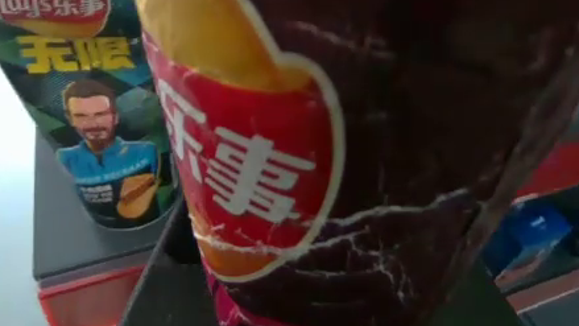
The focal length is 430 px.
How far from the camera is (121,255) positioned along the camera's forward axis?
0.831 ft

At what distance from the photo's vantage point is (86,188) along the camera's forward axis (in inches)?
9.08

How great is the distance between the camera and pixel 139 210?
0.831ft

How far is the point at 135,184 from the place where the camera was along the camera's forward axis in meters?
0.24

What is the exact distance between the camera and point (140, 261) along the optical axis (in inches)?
9.95

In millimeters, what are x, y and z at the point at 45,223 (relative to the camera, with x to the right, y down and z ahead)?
(-154, 38, 263)

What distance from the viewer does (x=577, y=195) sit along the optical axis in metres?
0.42

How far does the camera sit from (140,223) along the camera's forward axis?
26.3 centimetres

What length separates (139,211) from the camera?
0.25m

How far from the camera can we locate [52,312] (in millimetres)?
241
